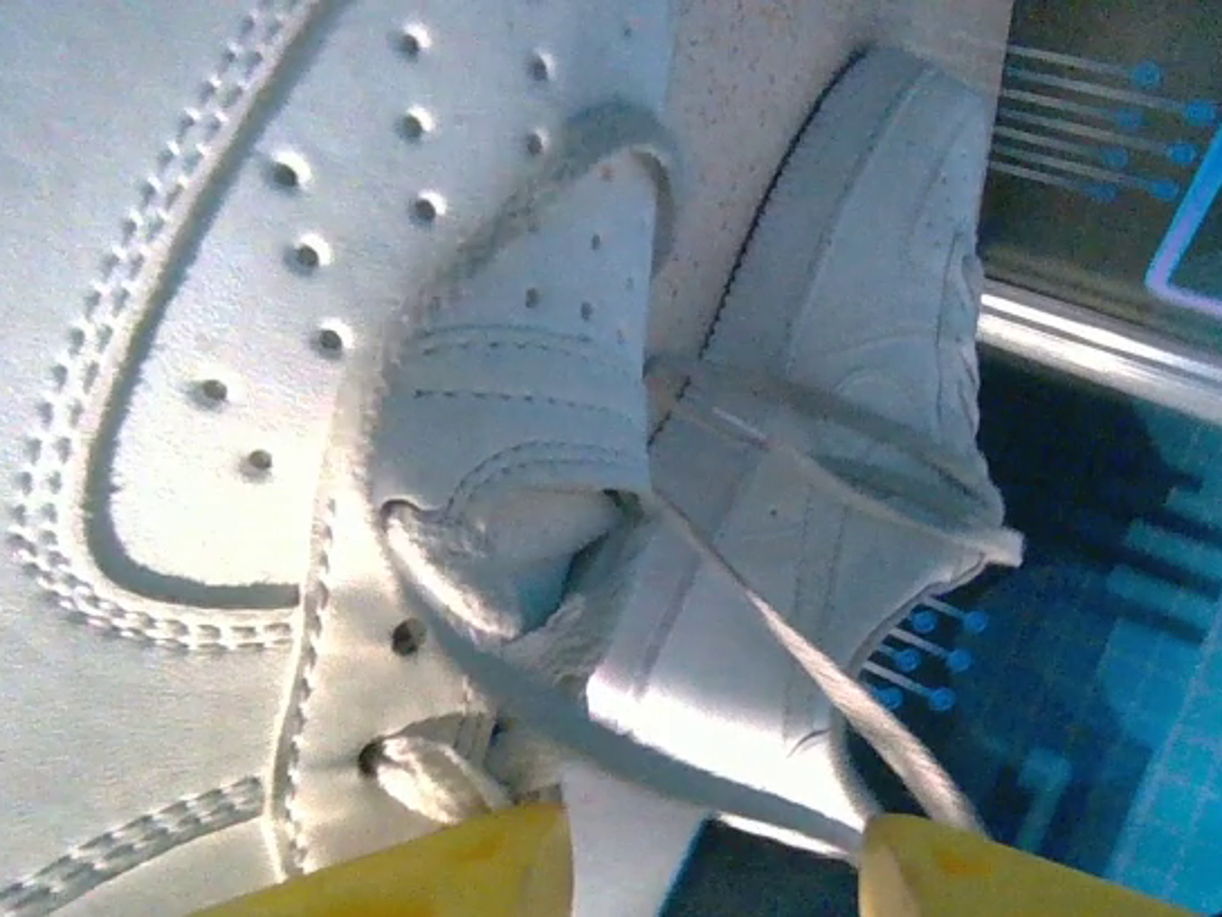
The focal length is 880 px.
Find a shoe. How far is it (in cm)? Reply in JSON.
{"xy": [228, 203], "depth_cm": 7.1}
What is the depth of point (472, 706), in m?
0.092
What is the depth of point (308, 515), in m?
0.079
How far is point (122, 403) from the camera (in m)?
0.069
